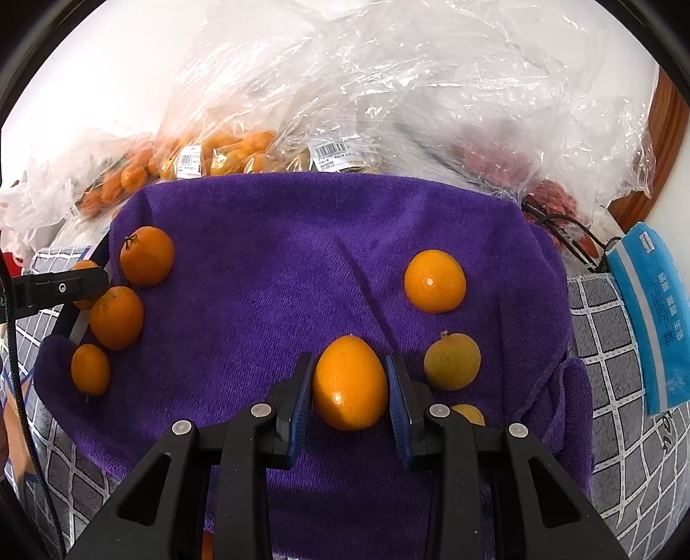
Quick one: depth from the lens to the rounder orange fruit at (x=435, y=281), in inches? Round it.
5 inches from the camera.
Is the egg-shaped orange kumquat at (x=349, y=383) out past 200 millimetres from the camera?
No.
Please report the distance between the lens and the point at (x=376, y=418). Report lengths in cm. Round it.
Depth: 10 centimetres.
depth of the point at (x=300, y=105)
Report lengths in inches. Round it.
Around 8 inches.
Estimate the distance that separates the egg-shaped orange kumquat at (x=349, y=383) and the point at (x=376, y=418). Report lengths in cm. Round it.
2 centimetres or so.
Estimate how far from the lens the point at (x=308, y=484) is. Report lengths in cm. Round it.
10 centimetres, roughly.
